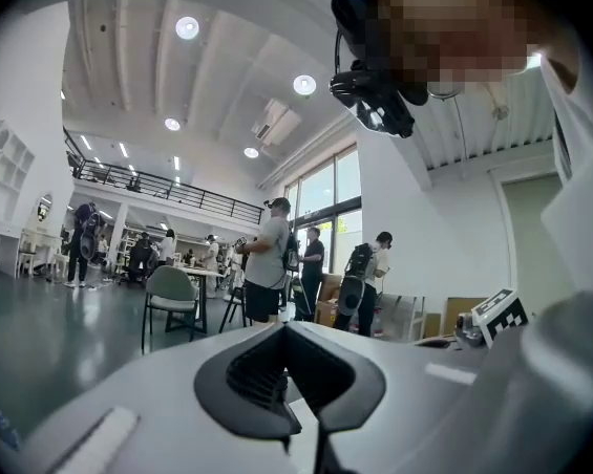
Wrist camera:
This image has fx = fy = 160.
Which of the spot at pixel [402, 233] and the spot at pixel [223, 205] is at the front, depth-wise? Use a full sentence.
=> The nearer to the camera, of the spot at pixel [402, 233] and the spot at pixel [223, 205], is the spot at pixel [402, 233].
Kindly provide the distance between the spot at pixel [181, 120] and the spot at pixel [402, 233]. [feet] Use a full sentence.
=> A string stretched from the spot at pixel [181, 120] to the spot at pixel [402, 233] would measure 26 ft.
Can you see whether the spot at pixel [343, 194] or the spot at pixel [192, 166] is farther from the camera? Use a full sentence.
=> Of the spot at pixel [343, 194] and the spot at pixel [192, 166], the more distant from the viewpoint is the spot at pixel [192, 166].
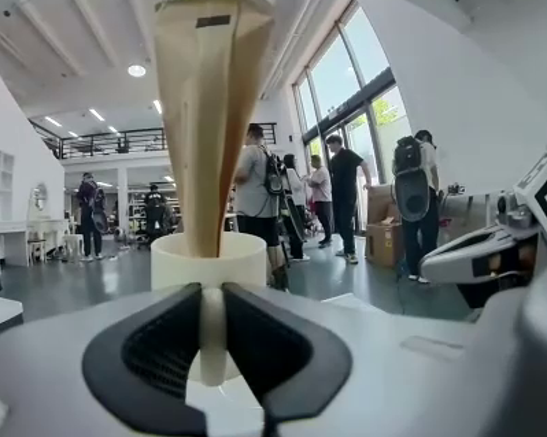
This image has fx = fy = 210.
Which of the spot at pixel [129, 137] and the spot at pixel [129, 245] is at the front, depth-wise? Use a full sentence.
=> The nearer to the camera, of the spot at pixel [129, 137] and the spot at pixel [129, 245], is the spot at pixel [129, 245].
Kindly provide the distance between the spot at pixel [48, 95] and the spot at pixel [111, 78]. [feet] Use a full sentence.
=> A string stretched from the spot at pixel [48, 95] to the spot at pixel [111, 78] would measure 8 ft.
Can you see whether the spot at pixel [311, 137] or the spot at pixel [255, 192] is farther from the camera? Use a full sentence.
=> Of the spot at pixel [311, 137] and the spot at pixel [255, 192], the more distant from the viewpoint is the spot at pixel [311, 137].
